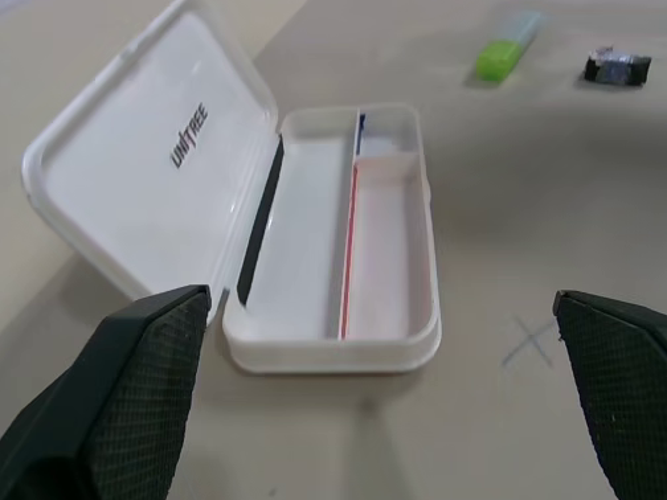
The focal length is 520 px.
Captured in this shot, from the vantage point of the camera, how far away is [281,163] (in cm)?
29.4

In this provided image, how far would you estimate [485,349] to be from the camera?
0.19 meters

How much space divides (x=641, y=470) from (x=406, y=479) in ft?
0.32

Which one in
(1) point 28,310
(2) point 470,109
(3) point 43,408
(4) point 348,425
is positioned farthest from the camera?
(2) point 470,109

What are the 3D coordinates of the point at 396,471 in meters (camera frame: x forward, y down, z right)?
(0.161, 0.070, 0.020)

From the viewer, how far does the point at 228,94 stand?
26.3cm

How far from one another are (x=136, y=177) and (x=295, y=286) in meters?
0.08

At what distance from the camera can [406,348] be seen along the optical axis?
18.1cm

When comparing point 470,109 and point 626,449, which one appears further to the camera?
point 470,109

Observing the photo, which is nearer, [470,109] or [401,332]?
[401,332]

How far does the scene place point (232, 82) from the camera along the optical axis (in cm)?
27.0

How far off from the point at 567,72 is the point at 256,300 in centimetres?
28.1

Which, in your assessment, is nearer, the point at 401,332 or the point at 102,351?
the point at 102,351

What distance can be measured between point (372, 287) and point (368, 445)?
0.07m

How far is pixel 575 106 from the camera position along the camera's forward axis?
1.061 ft

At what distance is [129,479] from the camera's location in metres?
0.07

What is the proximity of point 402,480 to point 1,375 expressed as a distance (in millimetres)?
164

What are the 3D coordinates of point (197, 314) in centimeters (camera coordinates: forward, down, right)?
(9.8, 1.2, -2.5)

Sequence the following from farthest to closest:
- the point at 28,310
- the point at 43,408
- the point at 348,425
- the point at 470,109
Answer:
the point at 470,109 > the point at 28,310 > the point at 348,425 > the point at 43,408

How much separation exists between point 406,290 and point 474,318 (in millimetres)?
31

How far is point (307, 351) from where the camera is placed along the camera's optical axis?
0.19 metres

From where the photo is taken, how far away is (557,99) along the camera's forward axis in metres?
0.33

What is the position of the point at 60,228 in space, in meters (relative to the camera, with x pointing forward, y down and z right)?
(0.157, -0.006, -0.081)
